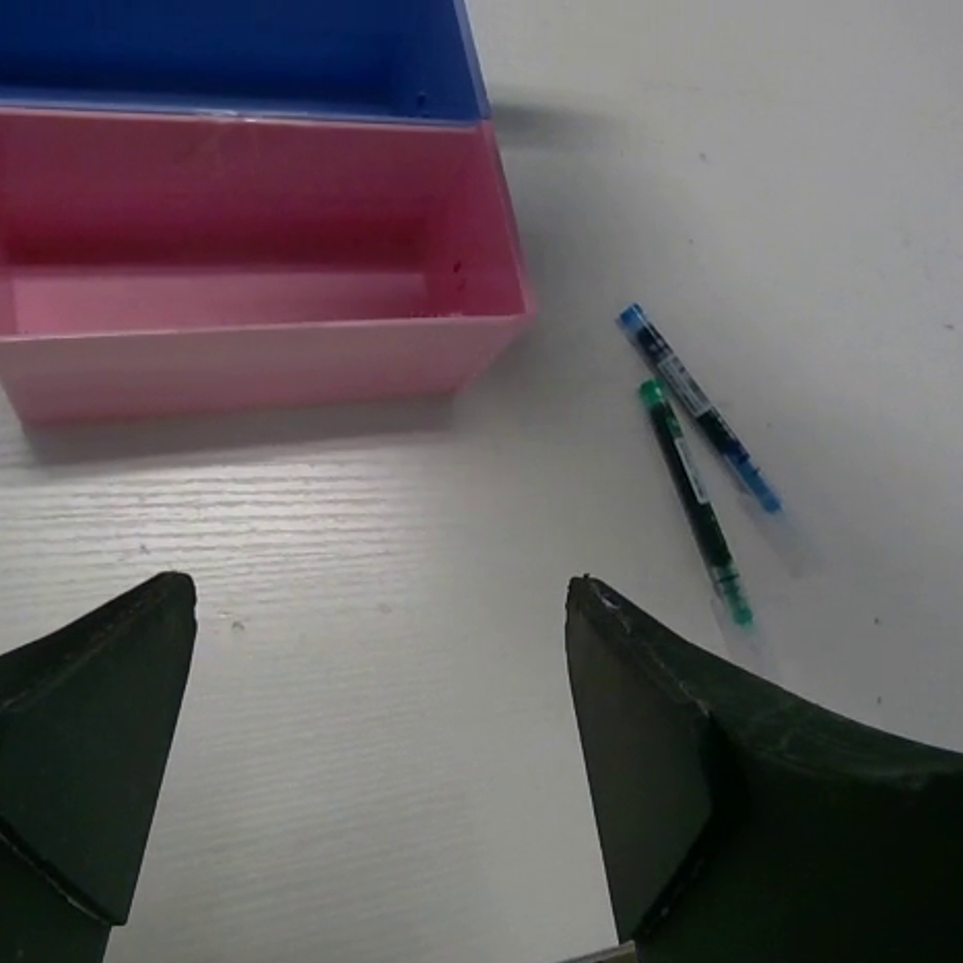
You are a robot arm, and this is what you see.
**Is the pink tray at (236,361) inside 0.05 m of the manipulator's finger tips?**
no

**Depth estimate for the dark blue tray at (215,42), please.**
approx. 0.314 m

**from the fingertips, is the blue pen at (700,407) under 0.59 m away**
yes

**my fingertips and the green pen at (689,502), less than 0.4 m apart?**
yes

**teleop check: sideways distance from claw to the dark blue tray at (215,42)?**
left 0.071 m

